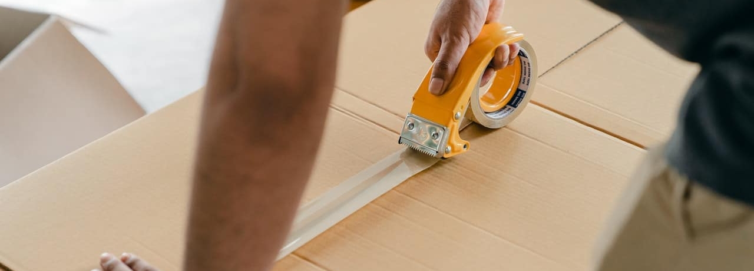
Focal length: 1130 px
Along the viewing direction, how far away is the yellow tape dispenser handle seen at [468, 96]?
[a] 708 millimeters
[b] 1195 millimeters
Answer:
b
